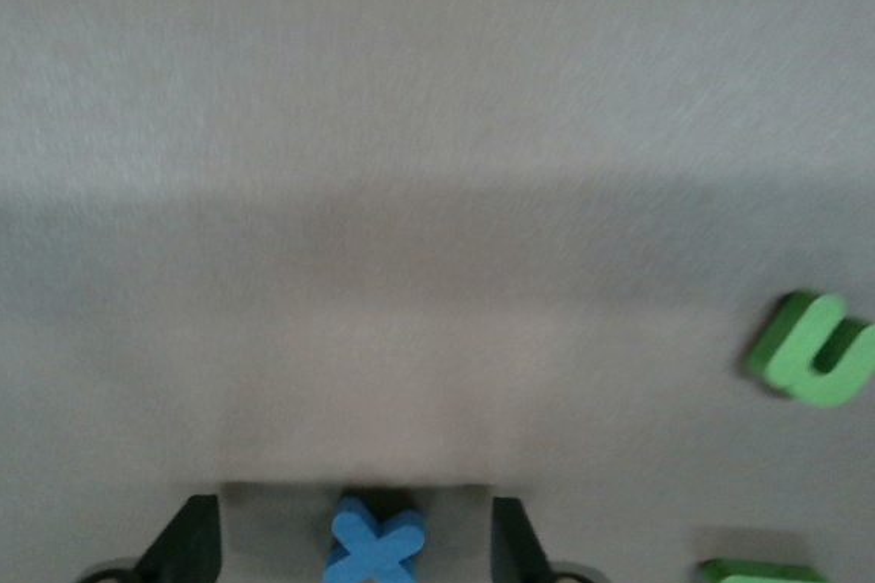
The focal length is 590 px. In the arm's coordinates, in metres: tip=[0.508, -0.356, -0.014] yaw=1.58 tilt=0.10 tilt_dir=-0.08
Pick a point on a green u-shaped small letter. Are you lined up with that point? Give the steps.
Green u-shaped small letter: pixel (816, 356)
Spot straight below the gripper: (354, 541)
Error right in the image ≈ 0.117 m
Error up in the image ≈ 0.054 m
Image right, in the arm's axes = (cos(yaw), sin(yaw)) = (cos(1.58), sin(1.58)) = (-0.009, 1.000)
Image up, in the arm's axes = (-sin(yaw), cos(yaw)) = (-1.000, -0.009)
Move = error right × image right + error up × image up = 0.117 × (-0.009, 1.000) + 0.054 × (-1.000, -0.009) = (-0.055, 0.117) m
Goal = tip + move = (0.508, -0.356) + (-0.055, 0.117) = (0.453, -0.239) m
Length of the move = √((-0.055)² + 0.117²) = 0.129 m
Lined up (within 0.02 m)? 0.129 ≥ 0.02, so no
